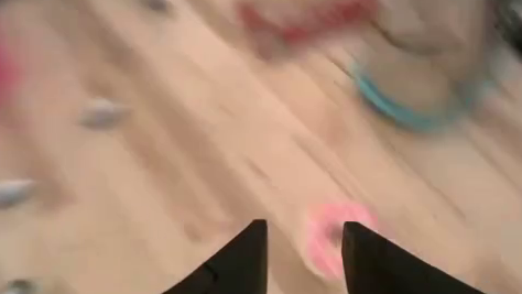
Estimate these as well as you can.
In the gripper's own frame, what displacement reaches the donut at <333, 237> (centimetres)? Right by 4.9 centimetres, then down by 13.0 centimetres, then forward by 22.1 centimetres.
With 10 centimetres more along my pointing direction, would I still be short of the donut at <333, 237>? Yes.
